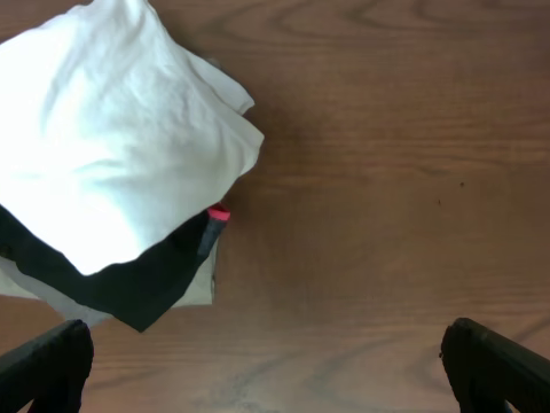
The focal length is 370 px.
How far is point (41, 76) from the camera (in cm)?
26.8
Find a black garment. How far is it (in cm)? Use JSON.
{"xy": [135, 288], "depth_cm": 31.6}
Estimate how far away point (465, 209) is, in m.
0.449
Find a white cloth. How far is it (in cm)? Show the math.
Location: (89, 122)
Opposite edges: (19, 35), (186, 219)
Size in pixels = √((186 − 19)² + (219 − 35)²) = 248 px
True size ≈ 17.9 cm
Depth = focal length × true size / size in pixels = 370 × 17.9 / 248 = 26.7 cm
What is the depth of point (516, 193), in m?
0.454
